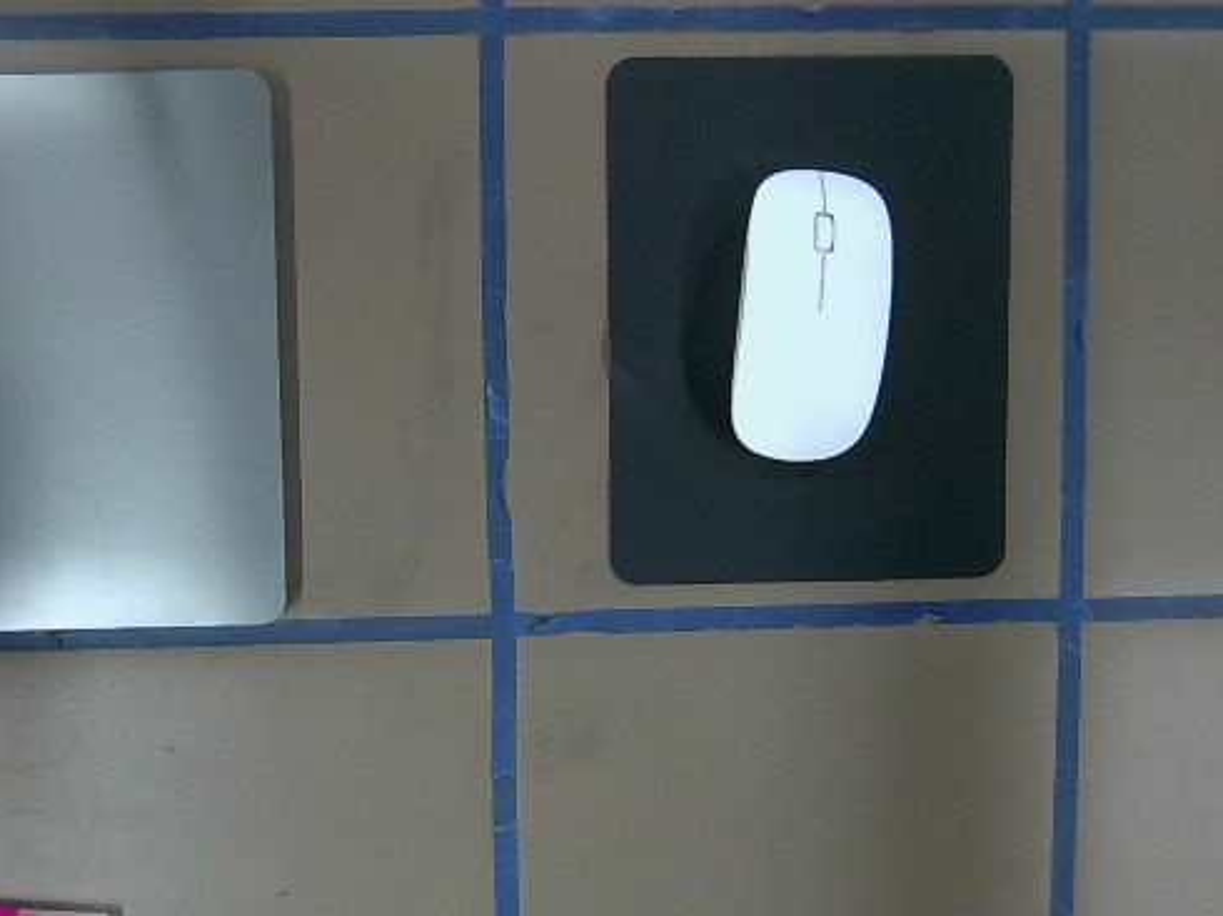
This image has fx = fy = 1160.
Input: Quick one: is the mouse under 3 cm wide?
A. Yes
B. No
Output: B
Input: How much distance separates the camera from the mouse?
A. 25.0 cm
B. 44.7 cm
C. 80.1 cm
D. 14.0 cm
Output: B
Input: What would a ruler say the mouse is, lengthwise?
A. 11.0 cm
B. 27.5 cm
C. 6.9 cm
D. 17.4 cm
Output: A
